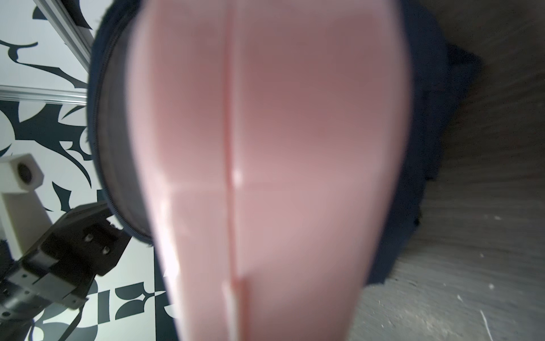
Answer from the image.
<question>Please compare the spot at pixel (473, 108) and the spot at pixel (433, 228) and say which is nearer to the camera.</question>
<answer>spot at pixel (473, 108)</answer>
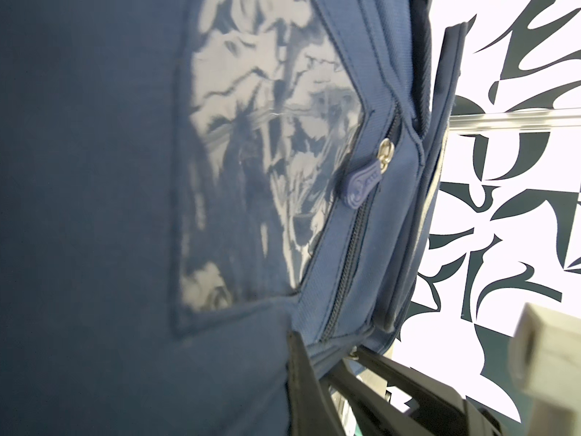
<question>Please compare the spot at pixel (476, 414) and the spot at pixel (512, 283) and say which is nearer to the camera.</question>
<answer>spot at pixel (476, 414)</answer>
